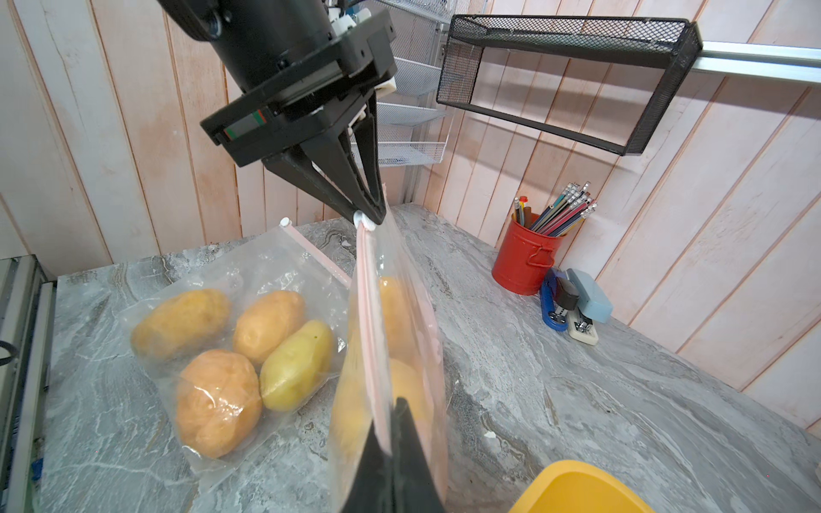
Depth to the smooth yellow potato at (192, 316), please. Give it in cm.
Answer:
30.4
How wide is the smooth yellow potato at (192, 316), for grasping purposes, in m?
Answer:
0.057
